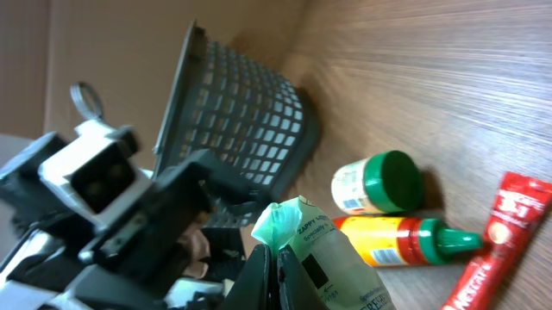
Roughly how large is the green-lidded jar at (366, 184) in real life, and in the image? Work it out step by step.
Real size ≈ 10.1 cm
Edges: (331, 188), (422, 178)
Apparent size = √((422 - 331)² + (188 - 178)²) = 92 px
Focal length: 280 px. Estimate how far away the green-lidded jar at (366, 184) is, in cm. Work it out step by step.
Distance = focal length · real size / apparent size = 280 · 10.1 / 92 = 30.7 cm
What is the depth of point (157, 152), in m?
0.464
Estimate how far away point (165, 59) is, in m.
0.796
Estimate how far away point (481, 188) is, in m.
0.253
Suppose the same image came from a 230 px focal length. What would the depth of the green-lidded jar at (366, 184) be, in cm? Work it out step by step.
Distance = focal length · real size / apparent size = 230 · 10.1 / 92 = 25.2 cm
